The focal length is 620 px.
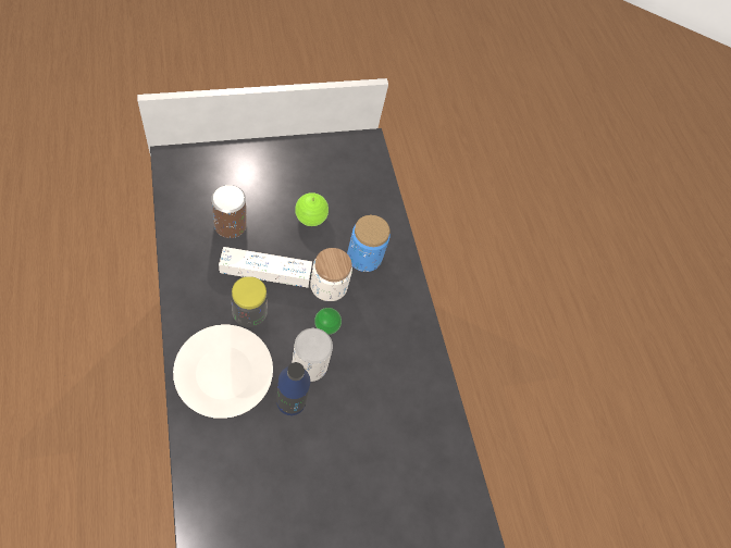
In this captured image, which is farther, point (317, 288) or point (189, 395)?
point (317, 288)

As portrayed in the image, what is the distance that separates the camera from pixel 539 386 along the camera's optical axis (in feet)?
7.359

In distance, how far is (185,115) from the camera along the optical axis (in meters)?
1.499

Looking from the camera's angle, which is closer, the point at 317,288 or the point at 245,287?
the point at 245,287

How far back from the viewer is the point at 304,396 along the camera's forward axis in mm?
1144

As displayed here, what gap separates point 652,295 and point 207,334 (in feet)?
6.248

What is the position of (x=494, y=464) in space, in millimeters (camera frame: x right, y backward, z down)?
(422, -2080, 628)

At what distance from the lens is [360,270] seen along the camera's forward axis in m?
1.402

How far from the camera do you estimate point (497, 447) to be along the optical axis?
6.925 feet

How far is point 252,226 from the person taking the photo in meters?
1.426

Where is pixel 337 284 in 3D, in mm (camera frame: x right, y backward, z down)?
(-58, -1292, 22)

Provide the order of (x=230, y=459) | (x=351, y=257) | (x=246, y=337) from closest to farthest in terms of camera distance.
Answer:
1. (x=230, y=459)
2. (x=246, y=337)
3. (x=351, y=257)

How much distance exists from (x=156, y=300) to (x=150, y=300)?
0.063 feet

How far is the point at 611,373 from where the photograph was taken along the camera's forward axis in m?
2.313

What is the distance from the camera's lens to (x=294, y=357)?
1214 mm

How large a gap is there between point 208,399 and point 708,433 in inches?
73.11

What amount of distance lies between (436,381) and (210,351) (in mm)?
474
